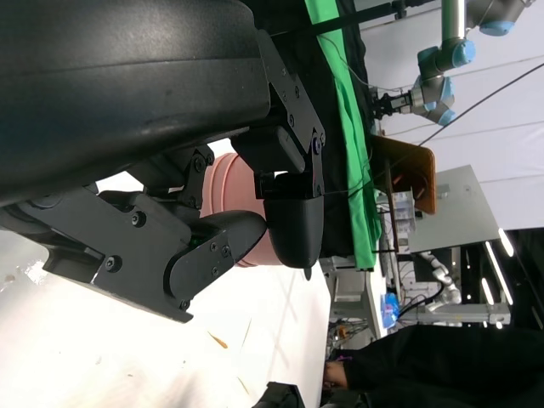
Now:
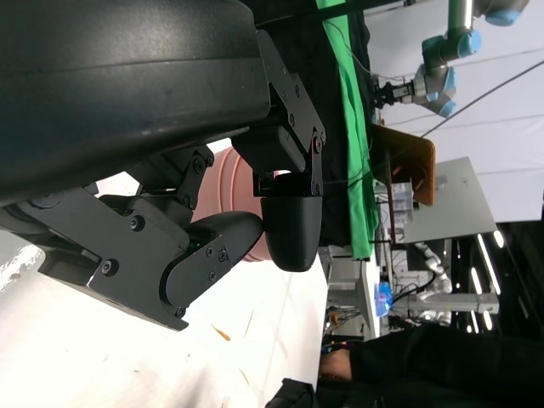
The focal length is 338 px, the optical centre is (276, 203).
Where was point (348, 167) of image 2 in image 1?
[348, 177]
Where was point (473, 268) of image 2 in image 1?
[483, 278]
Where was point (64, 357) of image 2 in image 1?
[57, 358]
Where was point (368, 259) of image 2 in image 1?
[372, 269]
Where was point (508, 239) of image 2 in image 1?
[518, 247]
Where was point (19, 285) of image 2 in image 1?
[15, 287]
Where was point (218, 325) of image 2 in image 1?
[214, 332]
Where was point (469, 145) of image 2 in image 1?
[471, 154]
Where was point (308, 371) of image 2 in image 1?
[311, 382]
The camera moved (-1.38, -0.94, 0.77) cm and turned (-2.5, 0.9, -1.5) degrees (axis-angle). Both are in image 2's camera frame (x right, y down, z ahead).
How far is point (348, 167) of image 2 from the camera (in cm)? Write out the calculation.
In image 1: (348, 177)
Lens distortion: small
Corrected for the turn = (348, 177) rotated by (2.5, -0.9, 1.5) degrees = (344, 164)
Parallax in x = 344 − 348 = -4 px, too small to triangulate
Estimated depth ≈ 102.1 cm
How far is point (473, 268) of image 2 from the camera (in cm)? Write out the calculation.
In image 1: (483, 278)
Lens distortion: small
Corrected for the turn = (483, 278) rotated by (2.5, -0.9, 1.5) degrees = (472, 267)
Parallax in x = 472 − 473 = -1 px, too small to triangulate
Estimated depth ≈ 448.3 cm
